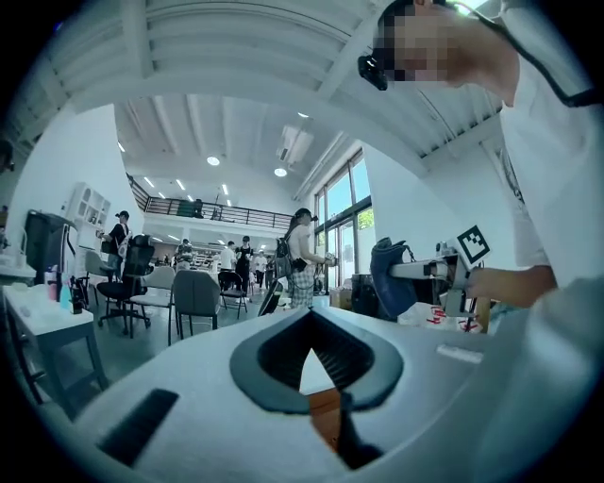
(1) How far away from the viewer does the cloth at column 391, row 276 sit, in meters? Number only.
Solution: 0.234
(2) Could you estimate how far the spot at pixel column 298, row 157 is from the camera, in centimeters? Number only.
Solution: 519.6
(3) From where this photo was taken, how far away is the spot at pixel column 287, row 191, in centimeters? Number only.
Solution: 732.1
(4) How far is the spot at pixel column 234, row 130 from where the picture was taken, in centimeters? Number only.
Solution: 451.2
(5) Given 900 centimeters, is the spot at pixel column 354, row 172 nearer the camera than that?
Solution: yes
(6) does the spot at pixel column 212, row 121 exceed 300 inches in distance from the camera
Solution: no
